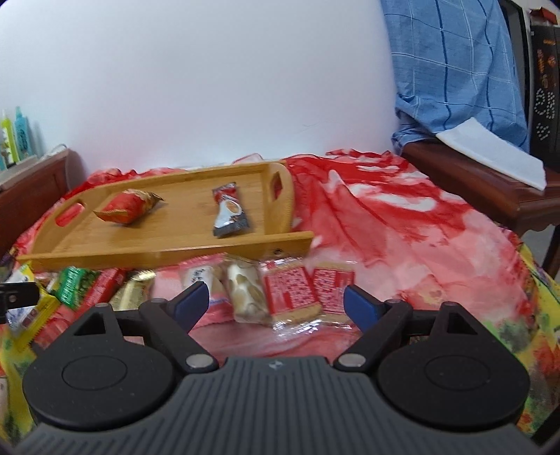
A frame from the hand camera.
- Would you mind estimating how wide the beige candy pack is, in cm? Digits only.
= 2.7
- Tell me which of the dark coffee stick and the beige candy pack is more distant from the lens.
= dark coffee stick
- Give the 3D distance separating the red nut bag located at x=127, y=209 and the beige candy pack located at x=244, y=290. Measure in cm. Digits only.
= 20.1
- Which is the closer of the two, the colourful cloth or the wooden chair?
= colourful cloth
